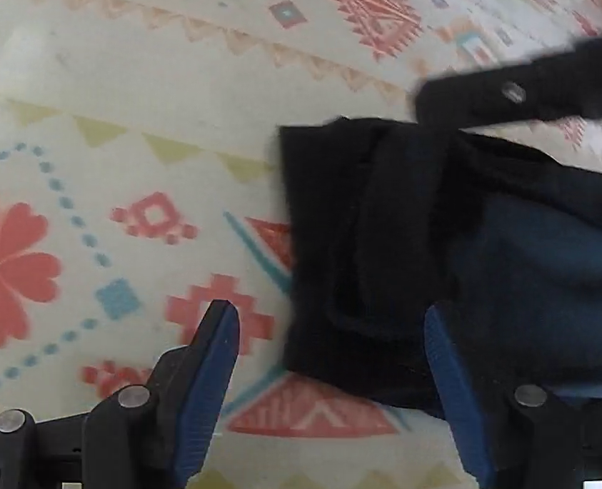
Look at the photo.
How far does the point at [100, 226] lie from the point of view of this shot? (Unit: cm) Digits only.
14.5

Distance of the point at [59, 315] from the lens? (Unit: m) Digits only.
0.130

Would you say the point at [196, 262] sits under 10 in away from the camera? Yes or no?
yes

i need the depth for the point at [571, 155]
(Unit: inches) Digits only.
11.3

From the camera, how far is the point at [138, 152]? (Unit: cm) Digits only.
15.9

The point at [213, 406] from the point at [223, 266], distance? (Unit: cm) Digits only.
7.1

